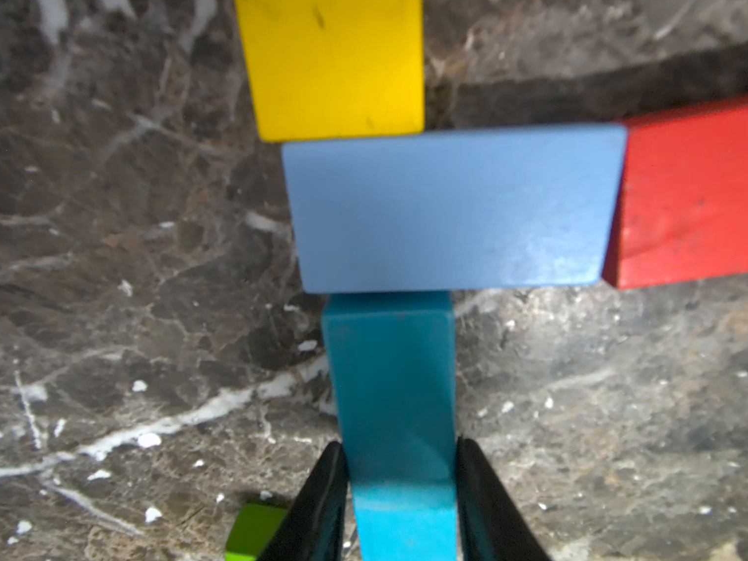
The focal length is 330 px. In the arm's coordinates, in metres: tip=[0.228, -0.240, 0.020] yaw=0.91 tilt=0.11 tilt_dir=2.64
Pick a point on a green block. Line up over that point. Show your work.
Green block: at (254, 531)
Where the gripper would land: (397, 453)
Gap right in the picture ≈ -0.046 m
Gap up in the picture ≈ -0.031 m
Picture right, in the arm's axes = (cos(yaw), sin(yaw)) = (cos(0.91), sin(0.91)) = (0.614, 0.790)
Picture up, in the arm's axes = (-sin(yaw), cos(yaw)) = (-0.790, 0.614)
Move = gap right × picture right + gap up × picture up = -0.046 × (0.614, 0.790) + (-0.031) × (-0.790, 0.614) = (-0.004, -0.055) m
Target = tip + move = (0.228, -0.240) + (-0.004, -0.055) = (0.224, -0.295) m
Distance to move = √((-0.004)² + (-0.055)²) = 0.055 m
Already lined up (within 0.02 m)? 0.055 ≥ 0.02, so no
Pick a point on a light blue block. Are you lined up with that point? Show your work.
Light blue block: at (448, 209)
Where the gripper would land: (397, 453)
Gap right in the picture ≈ 0.009 m
Gap up in the picture ≈ 0.069 m
Picture right, in the arm's axes = (cos(yaw), sin(yaw)) = (cos(0.91), sin(0.91)) = (0.614, 0.790)
Picture up, in the arm's axes = (-sin(yaw), cos(yaw)) = (-0.790, 0.614)
Move = gap right × picture right + gap up × picture up = 0.009 × (0.614, 0.790) + 0.069 × (-0.790, 0.614) = (-0.049, 0.049) m
Target = tip + move = (0.228, -0.240) + (-0.049, 0.049) = (0.179, -0.191) m
Distance to move = √((-0.049)² + 0.049²) = 0.069 m
Lined up (within 0.02 m)? 0.069 ≥ 0.02, so no
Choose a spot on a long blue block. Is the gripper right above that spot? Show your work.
Long blue block: at (392, 388)
Where the gripper would land: (397, 453)
Gap right in the picture ≈ -0.001 m
Gap up in the picture ≈ 0.029 m
Picture right, in the arm's axes = (cos(yaw), sin(yaw)) = (cos(0.91), sin(0.91)) = (0.614, 0.790)
Picture up, in the arm's axes = (-sin(yaw), cos(yaw)) = (-0.790, 0.614)
Move = gap right × picture right + gap up × picture up = -0.001 × (0.614, 0.790) + 0.029 × (-0.790, 0.614) = (-0.024, 0.017) m
Target = tip + move = (0.228, -0.240) + (-0.024, 0.017) = (0.204, -0.223) m
Distance to move = √((-0.024)² + 0.017²) = 0.029 m
Lined up (within 0.02 m)? 0.029 ≥ 0.02, so no
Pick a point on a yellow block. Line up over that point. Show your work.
Yellow block: at (337, 55)
Where the gripper would land: (397, 453)
Gap right in the picture ≈ -0.009 m
Gap up in the picture ≈ 0.092 m
Picture right, in the arm's axes = (cos(yaw), sin(yaw)) = (cos(0.91), sin(0.91)) = (0.614, 0.790)
Picture up, in the arm's axes = (-sin(yaw), cos(yaw)) = (-0.790, 0.614)
Move = gap right × picture right + gap up × picture up = -0.009 × (0.614, 0.790) + 0.092 × (-0.790, 0.614) = (-0.078, 0.049) m
Target = tip + move = (0.228, -0.240) + (-0.078, 0.049) = (0.150, -0.191) m
Distance to move = √((-0.078)² + 0.049²) = 0.092 m
Already lined up (within 0.02 m)? 0.092 ≥ 0.02, so no
